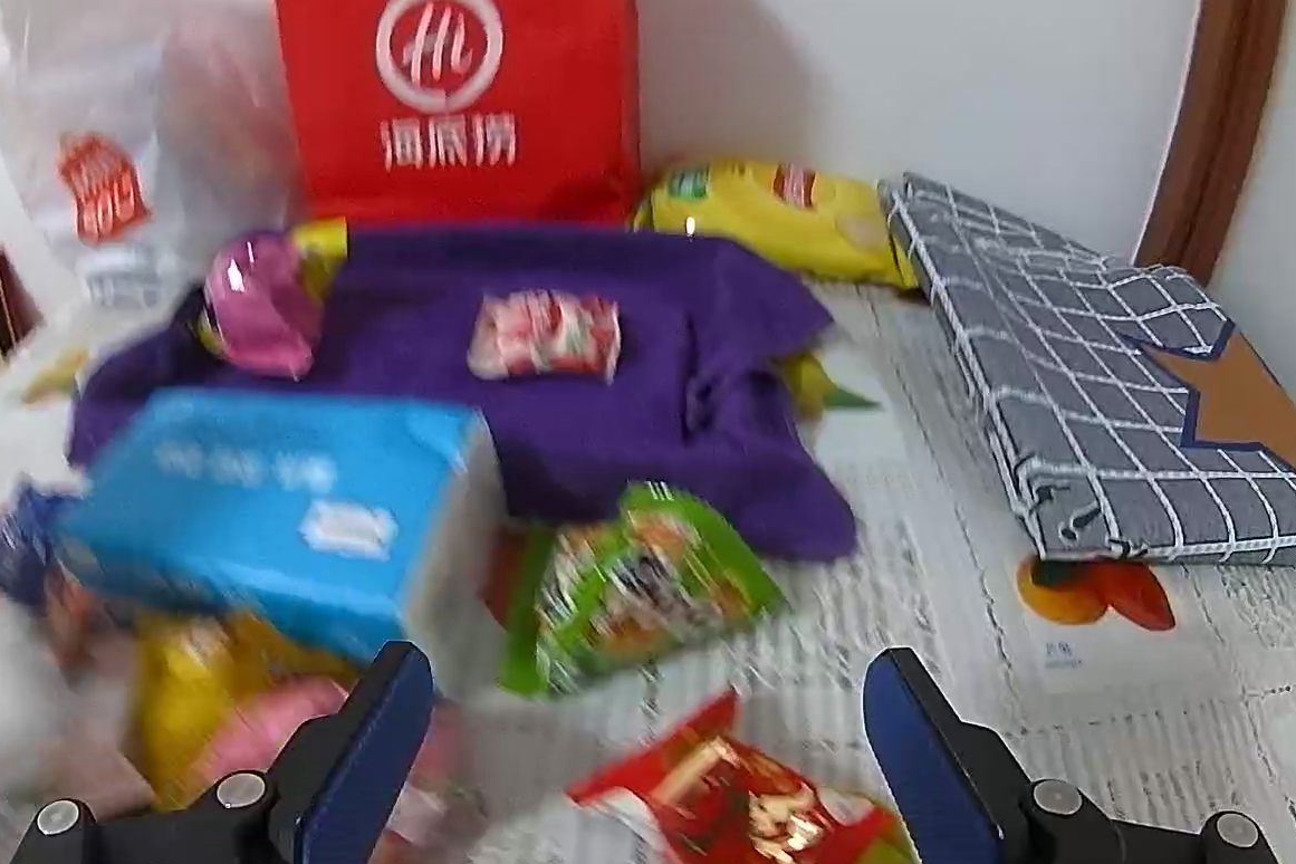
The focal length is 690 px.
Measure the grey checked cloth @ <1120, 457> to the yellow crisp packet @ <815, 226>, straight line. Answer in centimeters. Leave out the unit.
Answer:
24.1
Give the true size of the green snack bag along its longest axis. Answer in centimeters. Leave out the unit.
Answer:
8.1
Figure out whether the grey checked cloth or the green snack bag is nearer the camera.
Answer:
green snack bag
